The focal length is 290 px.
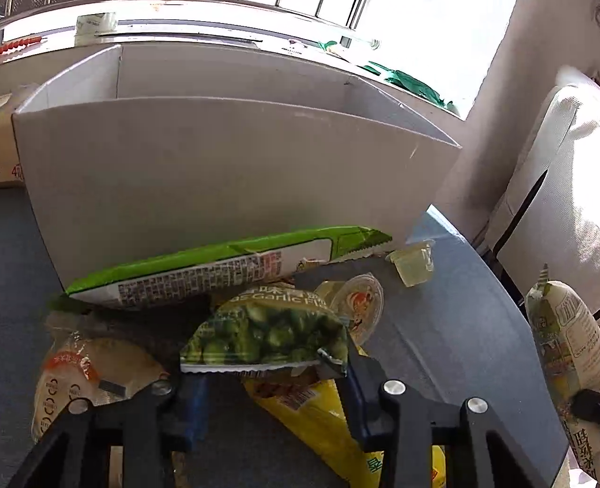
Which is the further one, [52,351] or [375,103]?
[375,103]

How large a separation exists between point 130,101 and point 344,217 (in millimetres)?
146

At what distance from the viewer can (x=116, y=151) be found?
3.64 inches

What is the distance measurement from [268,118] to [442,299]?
0.223m

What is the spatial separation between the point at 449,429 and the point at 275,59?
0.339 m

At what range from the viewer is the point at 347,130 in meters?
0.139

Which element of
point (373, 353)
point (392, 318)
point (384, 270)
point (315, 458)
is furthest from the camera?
point (384, 270)

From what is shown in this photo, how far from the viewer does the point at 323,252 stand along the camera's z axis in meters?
0.128

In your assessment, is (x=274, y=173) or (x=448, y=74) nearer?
(x=274, y=173)

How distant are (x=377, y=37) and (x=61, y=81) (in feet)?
3.265

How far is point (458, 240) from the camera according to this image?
1.128 feet

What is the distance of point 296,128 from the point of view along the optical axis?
125 millimetres

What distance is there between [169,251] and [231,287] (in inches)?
2.10

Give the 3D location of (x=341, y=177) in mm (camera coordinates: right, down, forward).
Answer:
(24, -38, 162)

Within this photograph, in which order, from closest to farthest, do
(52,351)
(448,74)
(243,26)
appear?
(52,351) < (448,74) < (243,26)

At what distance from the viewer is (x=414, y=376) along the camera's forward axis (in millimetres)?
176

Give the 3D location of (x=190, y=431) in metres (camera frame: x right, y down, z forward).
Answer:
(-0.028, 0.050, 0.061)

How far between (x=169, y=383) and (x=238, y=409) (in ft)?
0.226

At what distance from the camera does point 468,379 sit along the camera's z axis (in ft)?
0.612

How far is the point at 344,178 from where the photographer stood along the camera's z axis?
0.540 ft

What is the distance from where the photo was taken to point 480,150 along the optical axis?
0.707 meters

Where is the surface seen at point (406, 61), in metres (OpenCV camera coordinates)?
(0.329, -0.550, 0.707)

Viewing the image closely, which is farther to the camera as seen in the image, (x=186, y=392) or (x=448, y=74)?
(x=448, y=74)
